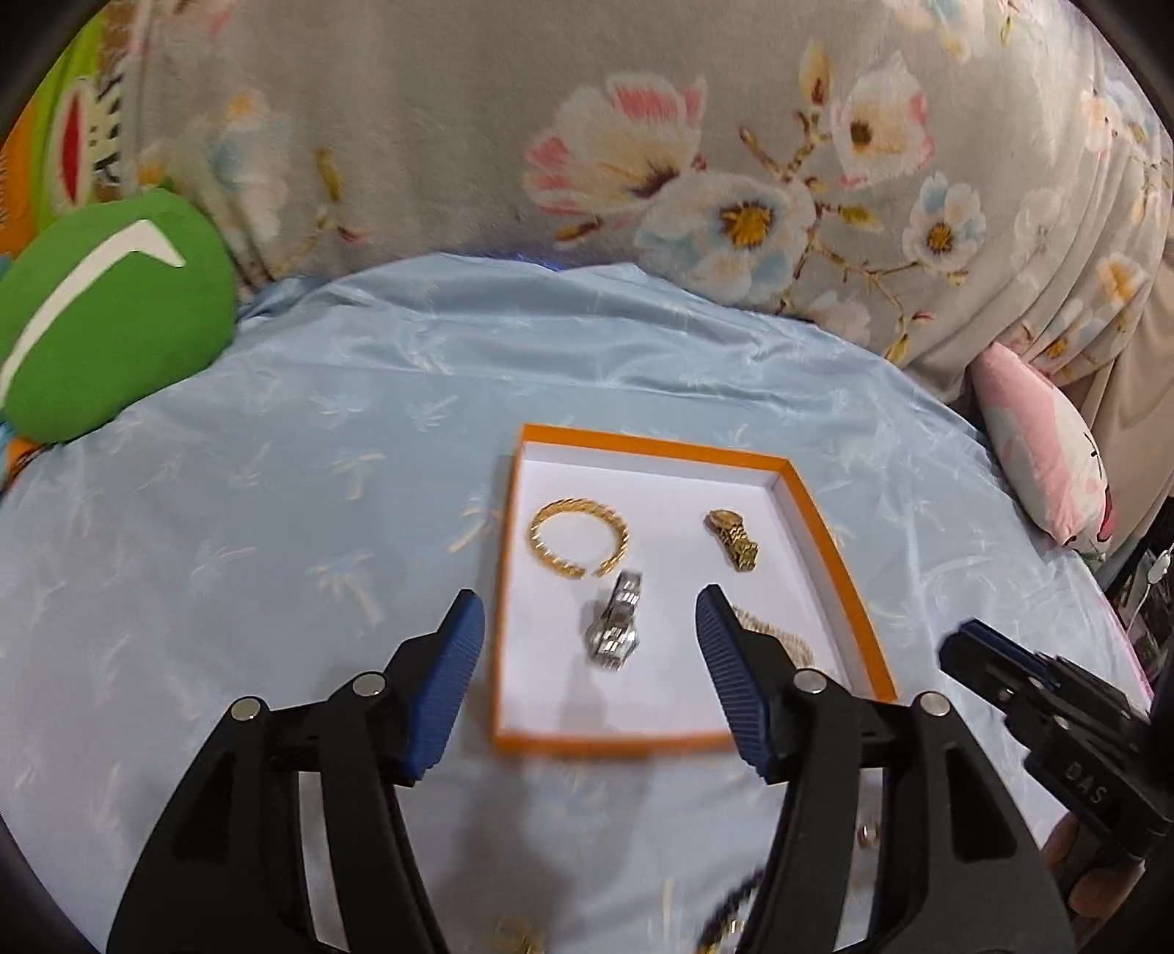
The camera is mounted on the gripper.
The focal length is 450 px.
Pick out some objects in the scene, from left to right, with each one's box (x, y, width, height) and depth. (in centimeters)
- white tray: [494, 425, 401, 331], 19.3 cm
- gold bangle: [529, 498, 100, 80], 25.0 cm
- gold bangle: [732, 606, 82, 63], 23.0 cm

